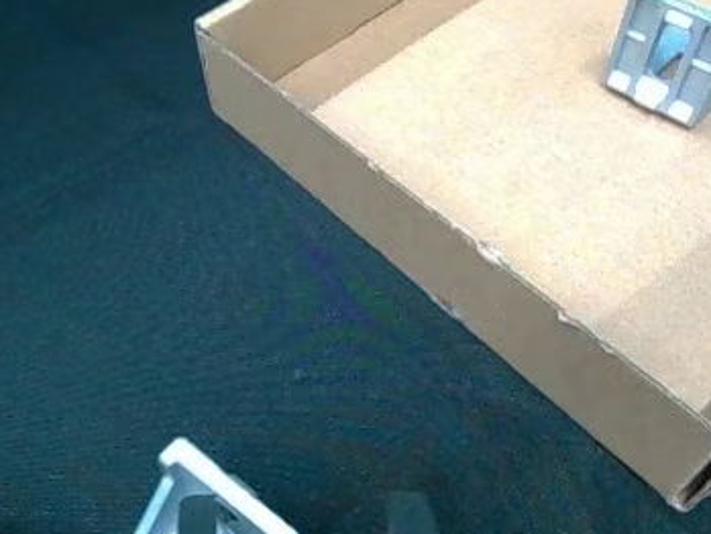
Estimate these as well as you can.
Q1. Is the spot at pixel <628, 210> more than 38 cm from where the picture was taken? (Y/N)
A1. N

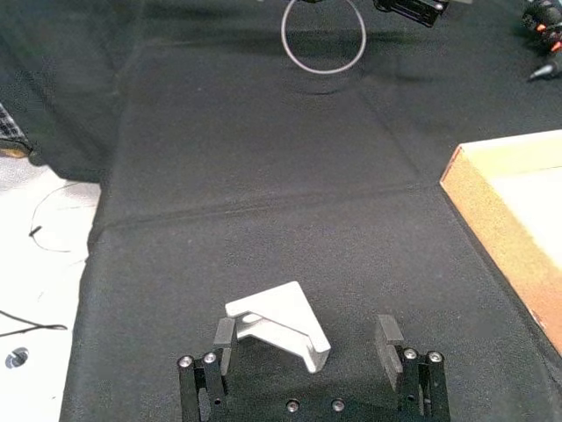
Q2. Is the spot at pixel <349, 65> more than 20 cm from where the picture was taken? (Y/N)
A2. Y

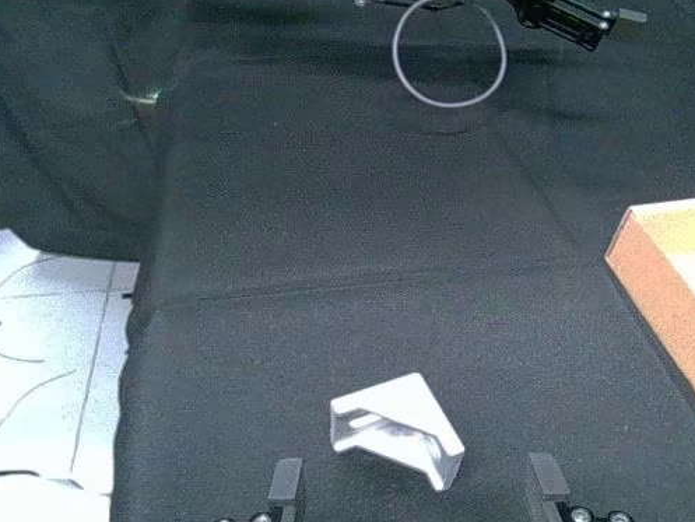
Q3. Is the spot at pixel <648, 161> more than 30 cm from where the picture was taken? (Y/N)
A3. Y

